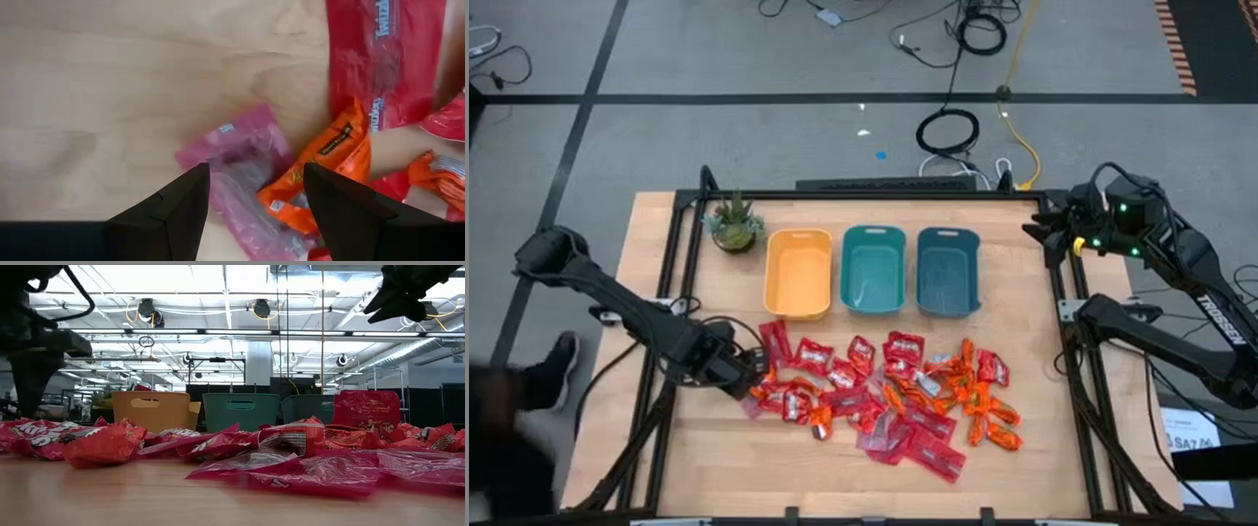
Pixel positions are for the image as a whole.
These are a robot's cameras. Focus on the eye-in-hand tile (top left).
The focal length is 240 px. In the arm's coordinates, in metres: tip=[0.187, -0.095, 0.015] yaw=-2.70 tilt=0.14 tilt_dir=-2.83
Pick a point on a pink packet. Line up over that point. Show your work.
Pink packet: pixel (236, 156)
Going straight down, the gripper lands at: (246, 151)
Gap right in the picture ≈ -0.006 m
Gap up in the picture ≈ -0.003 m
Picture right, in the arm's axes = (cos(yaw), sin(yaw)) = (cos(-2.70), sin(-2.70)) = (-0.904, -0.427)
Picture up, in the arm's axes = (-sin(yaw), cos(yaw)) = (0.427, -0.904)
Move = gap right × picture right + gap up × picture up = -0.006 × (-0.904, -0.427) + (-0.003) × (0.427, -0.904) = (0.004, 0.005) m
New position = tip + move = (0.187, -0.095) + (0.004, 0.005) = (0.191, -0.090) m
Distance to move = √(0.004² + 0.005²) = 0.006 m
Already lined up (within 0.02 m)? 0.006 < 0.02, so yes
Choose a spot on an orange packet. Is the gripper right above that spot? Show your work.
Orange packet: pixel (327, 156)
Going straight down, the gripper lands at: (246, 151)
Gap right in the picture ≈ 0.041 m
Gap up in the picture ≈ 0.000 m
Picture right, in the arm's axes = (cos(yaw), sin(yaw)) = (cos(-2.70), sin(-2.70)) = (-0.904, -0.427)
Picture up, in the arm's axes = (-sin(yaw), cos(yaw)) = (0.427, -0.904)
Move = gap right × picture right + gap up × picture up = 0.041 × (-0.904, -0.427) + 0.000 × (0.427, -0.904) = (-0.037, -0.018) m
New position = tip + move = (0.187, -0.095) + (-0.037, -0.018) = (0.150, -0.113) m
Distance to move = √((-0.037)² + (-0.018)²) = 0.041 m
Lined up (within 0.02 m)? 0.041 ≥ 0.02, so no
